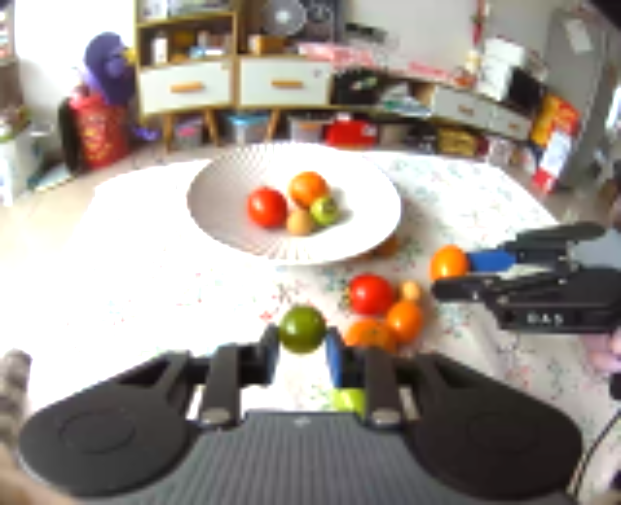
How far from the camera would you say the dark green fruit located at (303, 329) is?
Looks like 0.142 meters.
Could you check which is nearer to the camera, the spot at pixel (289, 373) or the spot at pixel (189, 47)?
The spot at pixel (289, 373) is in front.
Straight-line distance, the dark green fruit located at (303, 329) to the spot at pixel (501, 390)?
It's about 0.098 meters.
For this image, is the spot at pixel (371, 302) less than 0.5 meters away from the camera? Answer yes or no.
yes
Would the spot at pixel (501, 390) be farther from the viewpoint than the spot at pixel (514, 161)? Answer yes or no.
no
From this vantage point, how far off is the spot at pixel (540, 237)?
Approximately 0.170 meters.
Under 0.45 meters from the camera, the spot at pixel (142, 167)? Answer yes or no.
no
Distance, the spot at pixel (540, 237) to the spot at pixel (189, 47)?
Just about 1.259 meters.
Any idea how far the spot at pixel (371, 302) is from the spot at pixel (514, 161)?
2.067 meters or so.
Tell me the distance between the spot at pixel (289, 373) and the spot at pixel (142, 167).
Roughly 1.116 meters in a straight line.
